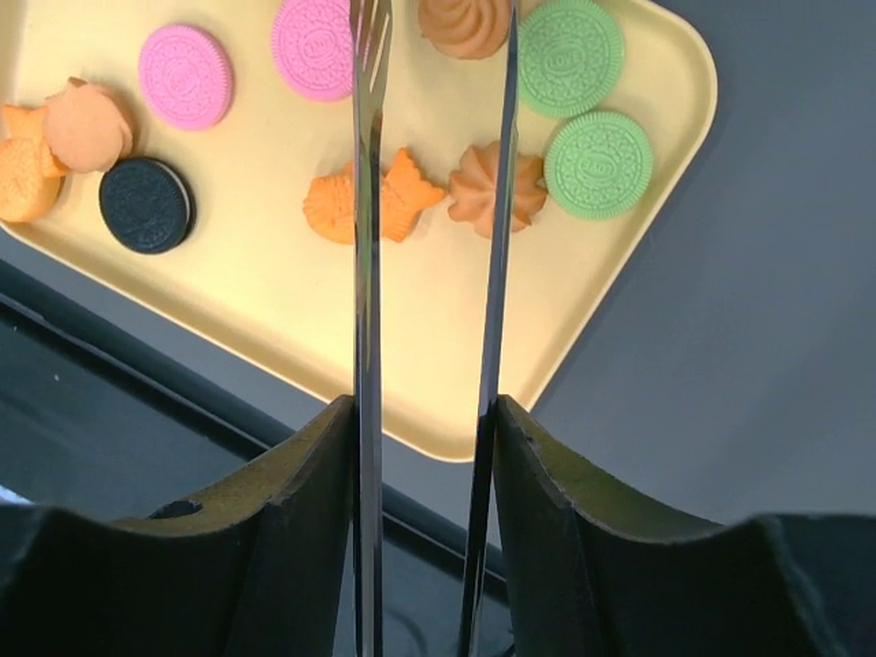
Prompt: lateral delta fingertips to the yellow tray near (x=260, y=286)
Answer in inches.
Response: left 3

Prompt: How far is it, along the gripper's heading, from the fingertips to the yellow tray, in inches?
Response: 5

